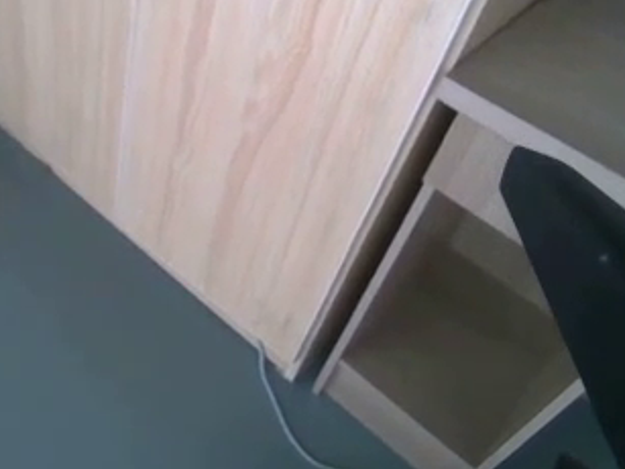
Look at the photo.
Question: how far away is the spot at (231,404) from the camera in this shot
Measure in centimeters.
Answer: 102.3 cm

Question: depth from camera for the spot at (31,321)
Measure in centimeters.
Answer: 100.3 cm

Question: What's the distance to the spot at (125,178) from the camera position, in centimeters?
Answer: 102.3 cm

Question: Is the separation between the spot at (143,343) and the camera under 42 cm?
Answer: no

